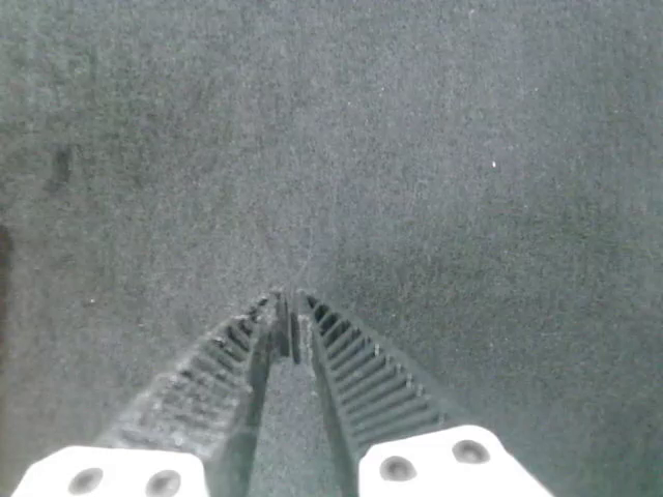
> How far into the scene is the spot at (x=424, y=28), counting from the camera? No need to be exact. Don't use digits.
one hundred fifty-two millimetres
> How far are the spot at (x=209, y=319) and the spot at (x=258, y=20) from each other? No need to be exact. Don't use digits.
ninety-six millimetres
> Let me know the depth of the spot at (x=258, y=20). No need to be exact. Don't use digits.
one hundred fifty-one millimetres
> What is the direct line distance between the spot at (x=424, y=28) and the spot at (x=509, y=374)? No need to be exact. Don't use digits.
one hundred thirteen millimetres
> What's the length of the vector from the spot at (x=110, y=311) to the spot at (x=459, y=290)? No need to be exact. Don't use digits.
one hundred nine millimetres
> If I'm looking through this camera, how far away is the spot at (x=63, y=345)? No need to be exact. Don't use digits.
one hundred forty-six millimetres
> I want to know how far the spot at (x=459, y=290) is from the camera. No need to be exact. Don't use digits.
one hundred forty-nine millimetres
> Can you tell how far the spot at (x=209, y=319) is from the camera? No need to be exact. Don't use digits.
one hundred forty-seven millimetres
